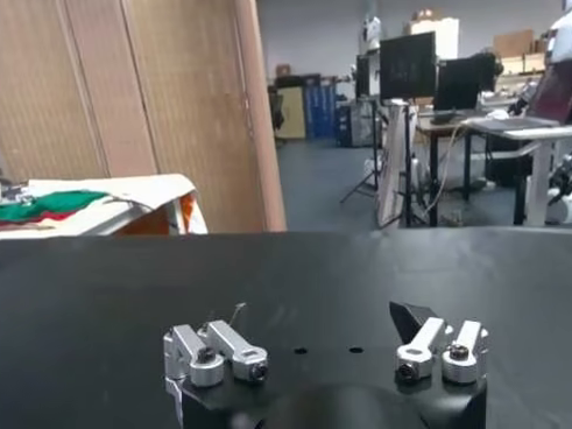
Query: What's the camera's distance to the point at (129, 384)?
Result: 35.8 cm
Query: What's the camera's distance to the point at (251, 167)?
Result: 208.3 cm
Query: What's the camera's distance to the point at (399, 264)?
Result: 51.3 cm
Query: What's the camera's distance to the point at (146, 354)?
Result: 39.6 cm
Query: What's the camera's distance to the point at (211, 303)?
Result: 47.6 cm
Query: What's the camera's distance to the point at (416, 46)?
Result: 199.4 cm
